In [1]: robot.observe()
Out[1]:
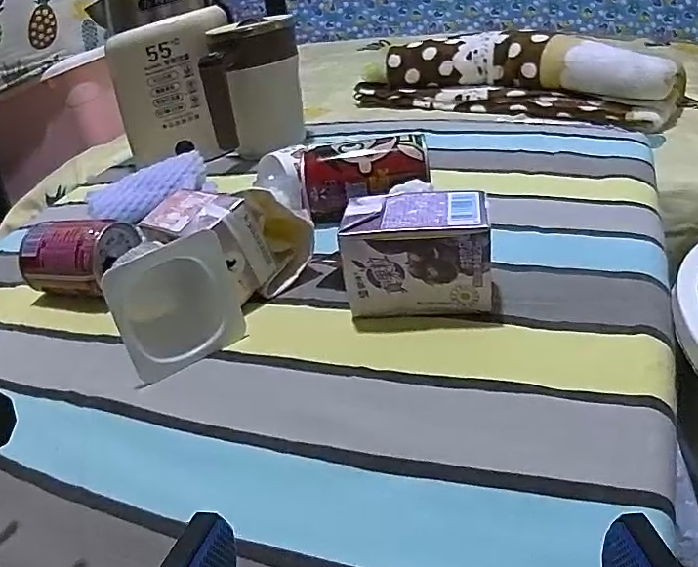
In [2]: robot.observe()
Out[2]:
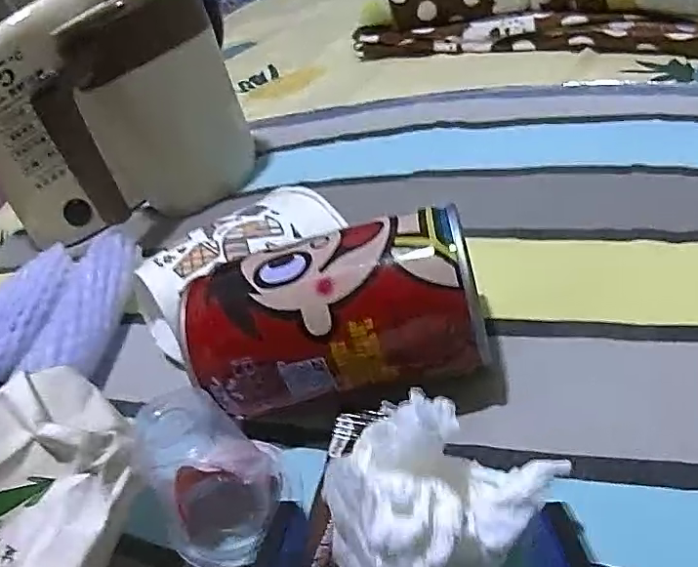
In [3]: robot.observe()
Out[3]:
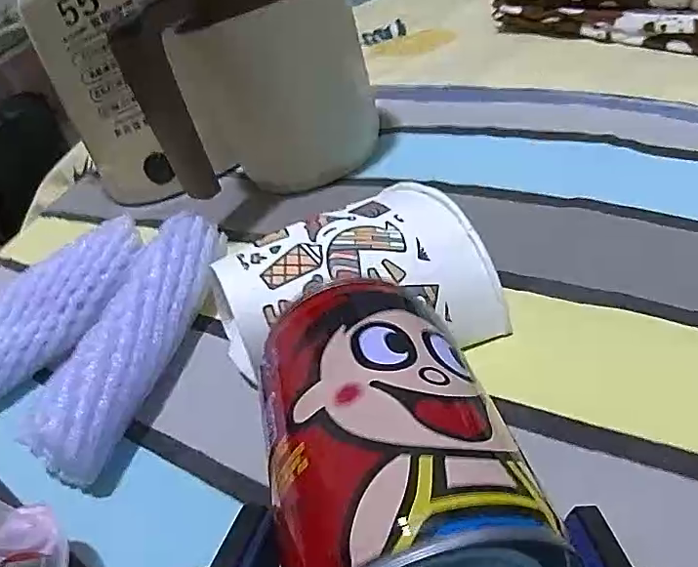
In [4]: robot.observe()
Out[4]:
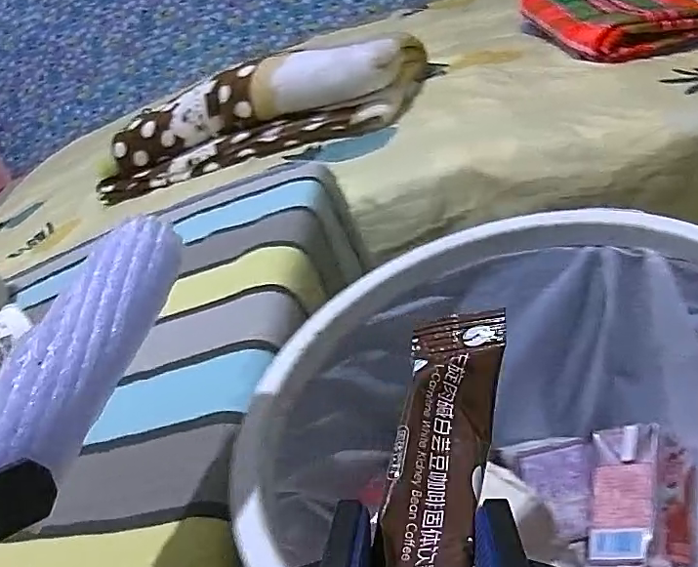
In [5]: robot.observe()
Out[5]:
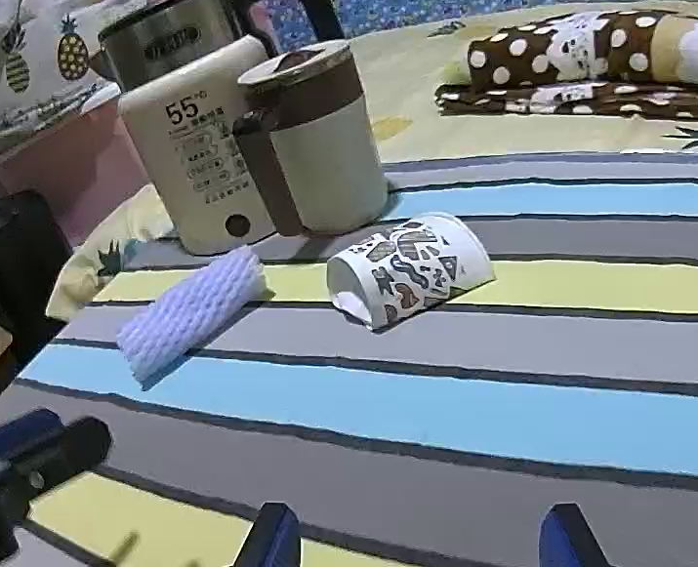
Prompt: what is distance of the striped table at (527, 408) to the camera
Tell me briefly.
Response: The depth of the striped table at (527, 408) is 10.2 inches.

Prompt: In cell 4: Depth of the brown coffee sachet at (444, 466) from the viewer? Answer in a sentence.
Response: Seen from the camera, the brown coffee sachet at (444, 466) lies at a depth of 5.1 inches.

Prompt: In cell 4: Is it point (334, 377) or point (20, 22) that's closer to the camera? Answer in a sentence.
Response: From the camera's viewpoint, the closer of point (334, 377) and point (20, 22) is point (334, 377).

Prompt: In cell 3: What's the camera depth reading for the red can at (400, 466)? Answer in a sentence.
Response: The estimated depth of the red can at (400, 466) from the camera is 3.8 inches.

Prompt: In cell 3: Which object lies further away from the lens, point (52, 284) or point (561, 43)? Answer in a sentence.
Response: In terms of distance to the camera, between point (52, 284) and point (561, 43) the larger belongs to point (561, 43).

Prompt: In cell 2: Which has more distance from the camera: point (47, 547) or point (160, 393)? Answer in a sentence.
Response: Measured from the camera, the farther of point (160, 393) and point (47, 547) is point (160, 393).

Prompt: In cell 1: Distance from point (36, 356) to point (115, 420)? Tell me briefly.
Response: Between point (115, 420) and point (36, 356), the distance is 4.2 inches.

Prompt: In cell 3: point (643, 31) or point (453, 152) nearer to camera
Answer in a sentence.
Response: Between point (453, 152) and point (643, 31), the nearer to the camera turns out to be point (453, 152).

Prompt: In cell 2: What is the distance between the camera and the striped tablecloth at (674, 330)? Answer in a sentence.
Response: The estimated depth of the striped tablecloth at (674, 330) from the camera is 6.8 inches.

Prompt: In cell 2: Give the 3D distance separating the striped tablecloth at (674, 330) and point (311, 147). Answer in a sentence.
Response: The segment joining the striped tablecloth at (674, 330) and point (311, 147) has a length of 10.3 inches.

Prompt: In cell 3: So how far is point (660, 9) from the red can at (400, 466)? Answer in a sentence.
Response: Taking depth into account, point (660, 9) and the red can at (400, 466) are 25.4 inches apart.

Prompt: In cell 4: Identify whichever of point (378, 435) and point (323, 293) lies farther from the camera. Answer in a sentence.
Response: Measured from the camera, the farther of point (378, 435) and point (323, 293) is point (323, 293).

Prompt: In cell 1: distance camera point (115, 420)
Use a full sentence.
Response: The distance from the camera to point (115, 420) comes out to 10.5 inches.

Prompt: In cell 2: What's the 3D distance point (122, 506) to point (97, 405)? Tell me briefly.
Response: From point (122, 506) to point (97, 405) it is 1.4 inches.

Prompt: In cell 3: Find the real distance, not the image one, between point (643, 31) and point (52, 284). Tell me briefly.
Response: As the crow flies, point (643, 31) to point (52, 284) is 23.6 inches.

